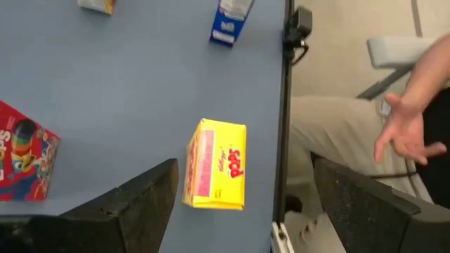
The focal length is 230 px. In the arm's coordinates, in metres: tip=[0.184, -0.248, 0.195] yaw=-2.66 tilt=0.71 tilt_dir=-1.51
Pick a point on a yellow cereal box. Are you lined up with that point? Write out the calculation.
Yellow cereal box: at (214, 180)
Going straight down, the gripper lands at: (210, 178)
Offset right in the image ≈ 0.003 m
Offset up in the image ≈ -0.001 m
Image right, in the arm's axes = (cos(yaw), sin(yaw)) = (cos(-2.66), sin(-2.66)) = (-0.886, -0.463)
Image up, in the arm's axes = (-sin(yaw), cos(yaw)) = (0.463, -0.886)
Move = offset right × image right + offset up × image up = 0.003 × (-0.886, -0.463) + (-0.001) × (0.463, -0.886) = (-0.003, -0.001) m
New position = tip + move = (0.184, -0.248) + (-0.003, -0.001) = (0.181, -0.249) m
Length of the move = √((-0.003)² + (-0.001)²) = 0.003 m
Lined up (within 0.02 m)? 0.003 < 0.02, so yes
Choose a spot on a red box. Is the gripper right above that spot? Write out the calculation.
Red box: at (29, 143)
Going straight down, the gripper lands at: (210, 178)
Offset right in the image ≈ -0.150 m
Offset up in the image ≈ 0.033 m
Image right, in the arm's axes = (cos(yaw), sin(yaw)) = (cos(-2.66), sin(-2.66)) = (-0.886, -0.463)
Image up, in the arm's axes = (-sin(yaw), cos(yaw)) = (0.463, -0.886)
Move = offset right × image right + offset up × image up = -0.150 × (-0.886, -0.463) + 0.033 × (0.463, -0.886) = (0.148, 0.040) m
New position = tip + move = (0.184, -0.248) + (0.148, 0.040) = (0.332, -0.208) m
Length of the move = √(0.148² + 0.040²) = 0.153 m
Lined up (within 0.02 m)? 0.153 ≥ 0.02, so no
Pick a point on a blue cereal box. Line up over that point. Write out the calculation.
Blue cereal box: at (230, 18)
Going straight down, the gripper lands at: (210, 178)
Offset right in the image ≈ 0.041 m
Offset up in the image ≈ 0.217 m
Image right, in the arm's axes = (cos(yaw), sin(yaw)) = (cos(-2.66), sin(-2.66)) = (-0.886, -0.463)
Image up, in the arm's axes = (-sin(yaw), cos(yaw)) = (0.463, -0.886)
Move = offset right × image right + offset up × image up = 0.041 × (-0.886, -0.463) + 0.217 × (0.463, -0.886) = (0.064, -0.211) m
New position = tip + move = (0.184, -0.248) + (0.064, -0.211) = (0.248, -0.459) m
Length of the move = √(0.064² + (-0.211)²) = 0.220 m
Lined up before the move (within 0.02 m)? 0.220 ≥ 0.02, so no
